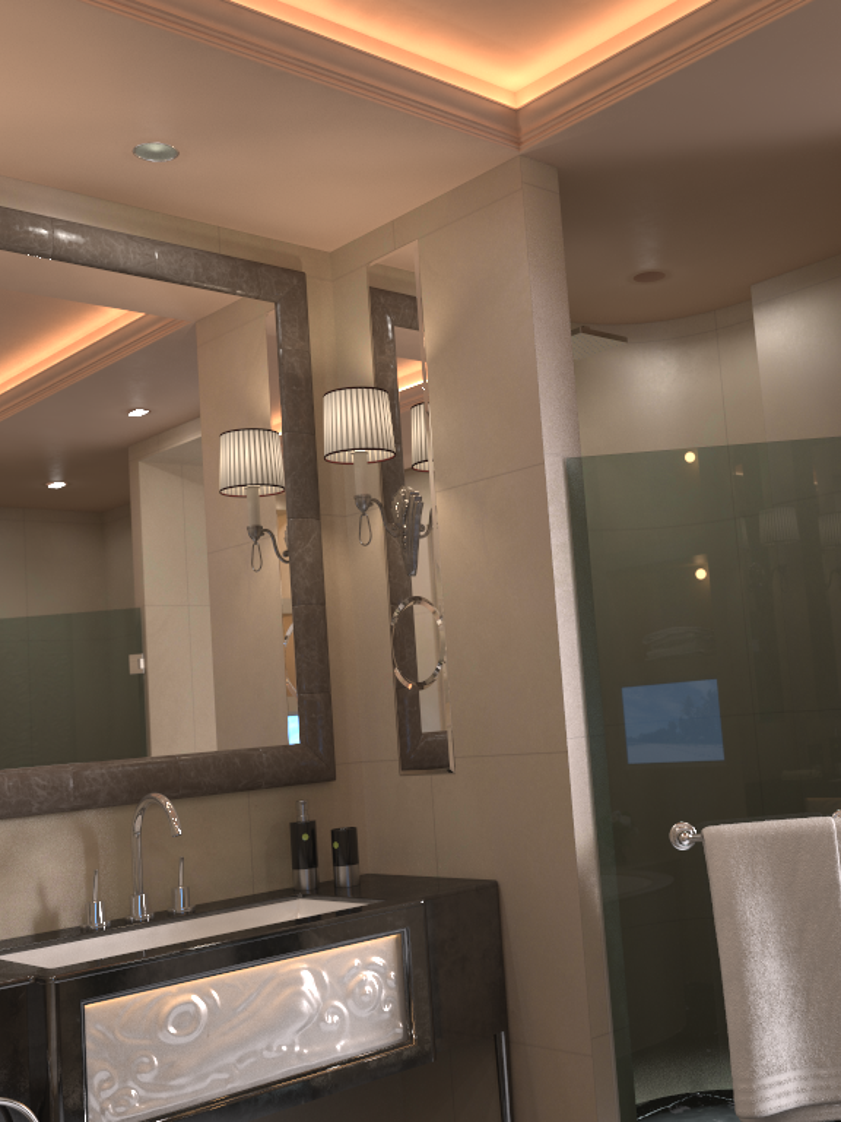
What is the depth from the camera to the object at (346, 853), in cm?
308.5
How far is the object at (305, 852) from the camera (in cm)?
308.8
